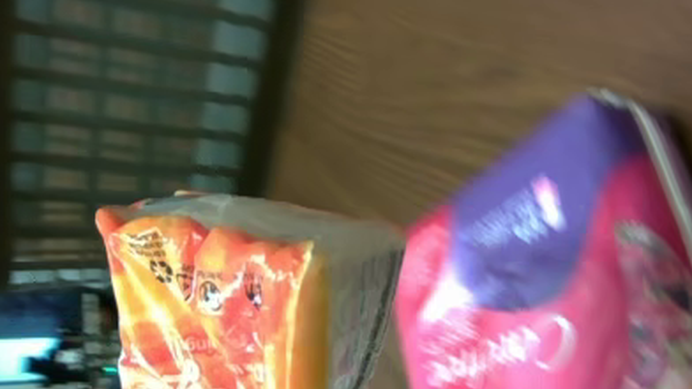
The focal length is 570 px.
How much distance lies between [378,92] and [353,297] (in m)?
0.339

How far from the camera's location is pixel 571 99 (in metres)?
0.264

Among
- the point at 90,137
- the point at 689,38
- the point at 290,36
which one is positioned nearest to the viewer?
the point at 689,38

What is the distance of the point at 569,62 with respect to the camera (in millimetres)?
268

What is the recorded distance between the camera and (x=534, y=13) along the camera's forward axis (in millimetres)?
291

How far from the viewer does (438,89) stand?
13.90 inches

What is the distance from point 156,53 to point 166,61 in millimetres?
11

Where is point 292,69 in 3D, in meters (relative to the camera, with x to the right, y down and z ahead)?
(-0.053, -0.119, 0.562)

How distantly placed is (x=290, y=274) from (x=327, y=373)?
0.016m

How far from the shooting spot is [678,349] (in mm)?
158

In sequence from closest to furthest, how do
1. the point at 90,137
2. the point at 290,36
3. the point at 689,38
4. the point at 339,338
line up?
the point at 339,338 < the point at 689,38 < the point at 90,137 < the point at 290,36

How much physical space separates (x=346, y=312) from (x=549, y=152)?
0.133 m

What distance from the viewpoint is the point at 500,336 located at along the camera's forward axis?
200 mm

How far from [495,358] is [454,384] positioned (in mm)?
26

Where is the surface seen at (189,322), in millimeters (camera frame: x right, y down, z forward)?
(-27, 22, 97)

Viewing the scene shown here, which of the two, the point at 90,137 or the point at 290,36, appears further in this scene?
the point at 290,36

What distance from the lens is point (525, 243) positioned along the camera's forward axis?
0.197 metres

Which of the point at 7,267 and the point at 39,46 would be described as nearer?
the point at 39,46

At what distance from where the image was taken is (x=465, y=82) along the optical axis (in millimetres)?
332

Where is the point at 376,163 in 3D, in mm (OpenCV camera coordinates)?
(21, -21, 408)

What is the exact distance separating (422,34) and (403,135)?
0.209 feet

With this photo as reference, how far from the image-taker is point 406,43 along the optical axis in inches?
15.40

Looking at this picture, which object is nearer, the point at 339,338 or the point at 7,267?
the point at 339,338
